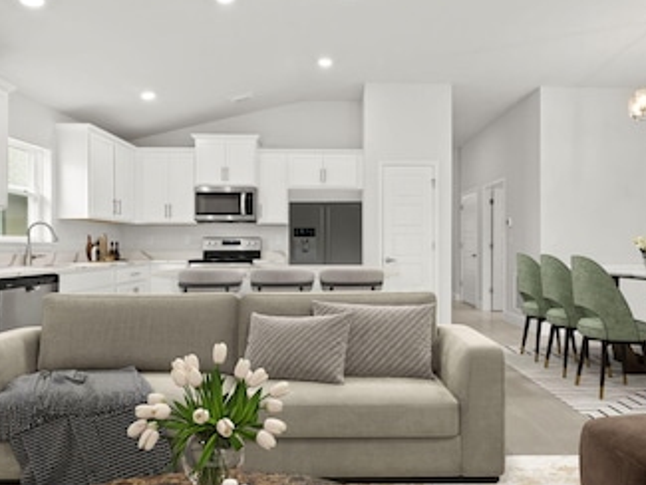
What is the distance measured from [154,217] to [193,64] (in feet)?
8.09

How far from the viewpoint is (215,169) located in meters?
8.28

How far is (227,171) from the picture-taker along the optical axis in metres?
8.28

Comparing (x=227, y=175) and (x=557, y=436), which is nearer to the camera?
(x=557, y=436)

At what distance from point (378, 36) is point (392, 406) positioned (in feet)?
13.5

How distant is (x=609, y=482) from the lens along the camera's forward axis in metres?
2.45

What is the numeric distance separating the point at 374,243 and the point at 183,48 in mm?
3127

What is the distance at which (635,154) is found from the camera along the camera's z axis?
8.16 m

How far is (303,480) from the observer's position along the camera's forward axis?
2.12 m

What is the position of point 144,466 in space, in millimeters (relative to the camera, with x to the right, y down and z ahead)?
(-732, 917, 2933)

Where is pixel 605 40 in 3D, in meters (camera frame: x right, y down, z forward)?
(2.61, -1.86, 6.48)

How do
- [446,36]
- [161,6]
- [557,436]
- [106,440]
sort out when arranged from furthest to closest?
[446,36], [161,6], [557,436], [106,440]

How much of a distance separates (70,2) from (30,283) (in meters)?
1.96

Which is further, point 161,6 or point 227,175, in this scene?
point 227,175

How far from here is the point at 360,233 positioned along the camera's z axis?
27.3 feet

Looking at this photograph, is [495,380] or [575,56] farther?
[575,56]

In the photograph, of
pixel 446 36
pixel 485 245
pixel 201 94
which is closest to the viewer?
pixel 446 36

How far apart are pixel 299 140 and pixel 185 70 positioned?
2448mm

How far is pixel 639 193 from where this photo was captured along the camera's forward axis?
8.14 meters

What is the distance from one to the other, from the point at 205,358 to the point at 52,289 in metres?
2.52

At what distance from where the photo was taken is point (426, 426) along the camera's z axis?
120 inches

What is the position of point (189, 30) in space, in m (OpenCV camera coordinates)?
(-1.05, -1.68, 5.66)

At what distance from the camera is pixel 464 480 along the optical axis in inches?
123
